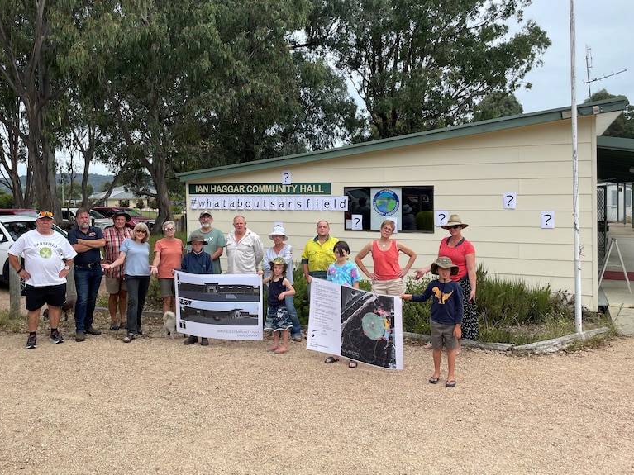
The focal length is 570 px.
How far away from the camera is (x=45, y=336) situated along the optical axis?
7.66m

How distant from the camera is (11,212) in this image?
1732 centimetres

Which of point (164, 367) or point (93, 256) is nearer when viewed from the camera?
point (164, 367)

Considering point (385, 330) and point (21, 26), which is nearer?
point (385, 330)

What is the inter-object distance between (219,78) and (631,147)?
40.4ft

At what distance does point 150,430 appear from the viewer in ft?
14.7

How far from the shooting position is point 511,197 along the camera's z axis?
29.3ft

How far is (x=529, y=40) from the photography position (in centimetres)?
2295

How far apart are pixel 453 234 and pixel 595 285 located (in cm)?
333

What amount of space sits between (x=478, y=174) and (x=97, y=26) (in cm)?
1070

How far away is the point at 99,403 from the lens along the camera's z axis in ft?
16.7

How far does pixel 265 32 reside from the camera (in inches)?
719

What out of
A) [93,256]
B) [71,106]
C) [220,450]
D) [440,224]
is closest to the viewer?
[220,450]

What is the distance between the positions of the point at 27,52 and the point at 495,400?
18592 millimetres

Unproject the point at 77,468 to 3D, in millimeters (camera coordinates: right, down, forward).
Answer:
(-1624, 1568, 3856)

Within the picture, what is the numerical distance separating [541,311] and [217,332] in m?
4.48

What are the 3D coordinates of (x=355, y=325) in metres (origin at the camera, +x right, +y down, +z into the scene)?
(0.41, 0.96, 6.24)

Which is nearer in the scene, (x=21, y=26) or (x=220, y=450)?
(x=220, y=450)

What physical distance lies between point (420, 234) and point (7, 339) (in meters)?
6.39

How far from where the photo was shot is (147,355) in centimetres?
671

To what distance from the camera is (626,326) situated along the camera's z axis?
7857 millimetres

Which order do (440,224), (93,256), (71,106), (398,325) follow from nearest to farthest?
(398,325) < (93,256) < (440,224) < (71,106)

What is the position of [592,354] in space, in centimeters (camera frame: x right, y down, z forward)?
(313, 133, 658)
